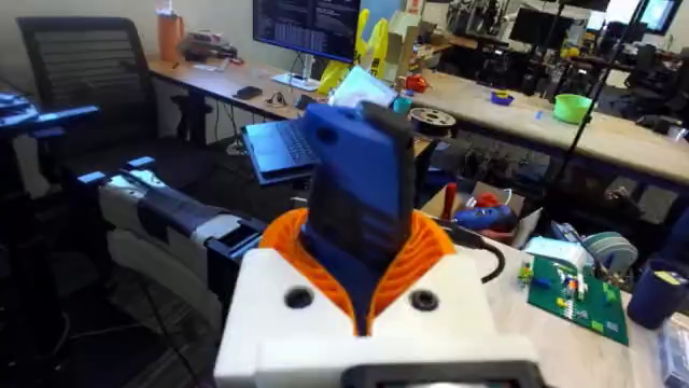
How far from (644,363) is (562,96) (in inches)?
79.48

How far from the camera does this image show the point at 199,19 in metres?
2.44

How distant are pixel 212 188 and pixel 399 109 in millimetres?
1443

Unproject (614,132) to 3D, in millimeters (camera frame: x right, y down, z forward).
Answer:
(1504, -319, 2233)

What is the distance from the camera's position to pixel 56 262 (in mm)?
1769

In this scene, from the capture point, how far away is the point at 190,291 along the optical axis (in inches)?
17.35

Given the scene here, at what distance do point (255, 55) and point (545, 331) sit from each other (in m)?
2.80

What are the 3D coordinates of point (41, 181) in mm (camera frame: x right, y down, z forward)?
(-1576, -33, 2013)

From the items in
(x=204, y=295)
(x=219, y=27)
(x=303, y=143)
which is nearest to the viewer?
(x=204, y=295)

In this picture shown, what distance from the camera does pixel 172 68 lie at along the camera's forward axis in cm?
200.4

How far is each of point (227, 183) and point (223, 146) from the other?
558 mm

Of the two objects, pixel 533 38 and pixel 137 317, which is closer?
pixel 137 317

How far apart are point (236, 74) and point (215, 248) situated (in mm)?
1837

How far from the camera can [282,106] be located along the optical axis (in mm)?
1717

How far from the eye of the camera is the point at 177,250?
0.43 meters

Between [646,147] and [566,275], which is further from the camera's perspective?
[646,147]

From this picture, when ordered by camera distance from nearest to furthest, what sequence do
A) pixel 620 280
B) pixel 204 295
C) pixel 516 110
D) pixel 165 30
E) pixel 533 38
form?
pixel 204 295 → pixel 620 280 → pixel 165 30 → pixel 516 110 → pixel 533 38

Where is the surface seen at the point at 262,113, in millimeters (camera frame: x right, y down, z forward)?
(-368, -314, 1663)

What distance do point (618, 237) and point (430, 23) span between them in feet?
13.28

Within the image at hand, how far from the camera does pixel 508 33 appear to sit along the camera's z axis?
4793 millimetres

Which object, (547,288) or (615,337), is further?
(547,288)

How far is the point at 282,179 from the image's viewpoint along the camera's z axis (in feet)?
3.25

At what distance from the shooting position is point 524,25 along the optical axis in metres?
4.63
